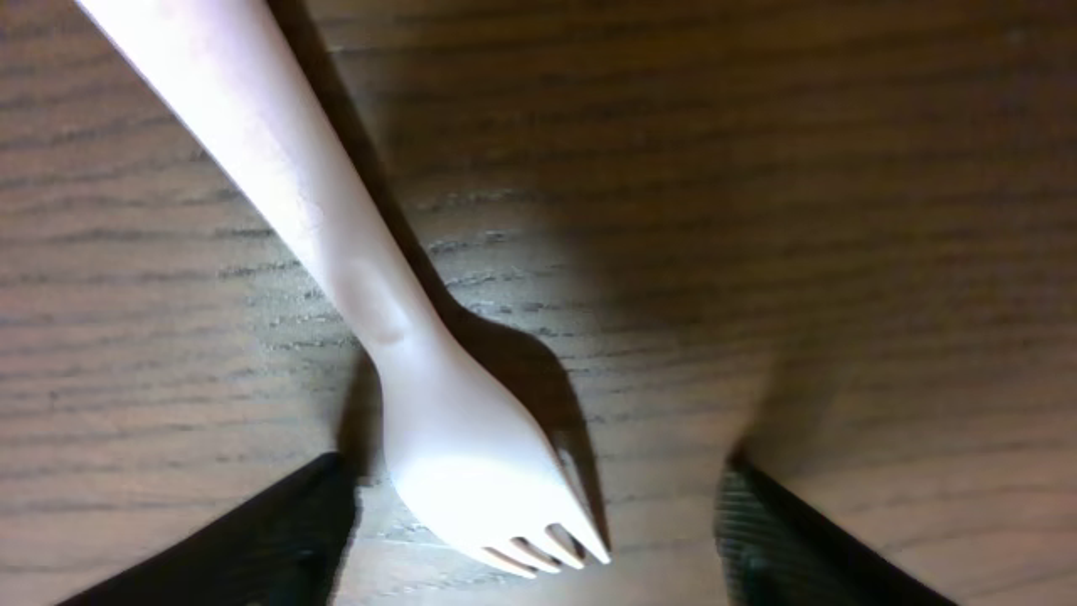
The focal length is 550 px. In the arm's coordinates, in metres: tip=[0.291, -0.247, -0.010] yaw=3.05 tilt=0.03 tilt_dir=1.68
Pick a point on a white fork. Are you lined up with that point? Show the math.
White fork: at (477, 472)
Where the gripper would land: (532, 501)
Error right in the image ≈ -0.009 m
Error up in the image ≈ 0.013 m
Image right, in the arm's axes = (cos(yaw), sin(yaw)) = (cos(3.05), sin(3.05)) = (-0.996, 0.091)
Image up, in the arm's axes = (-sin(yaw), cos(yaw)) = (-0.091, -0.996)
Move = error right × image right + error up × image up = -0.009 × (-0.996, 0.091) + 0.013 × (-0.091, -0.996) = (0.008, -0.014) m
Goal = tip + move = (0.291, -0.247) + (0.008, -0.014) = (0.299, -0.261) m
Length of the move = √(0.008² + (-0.014)²) = 0.016 m
Lined up (within 0.02 m)? 0.016 < 0.02, so yes
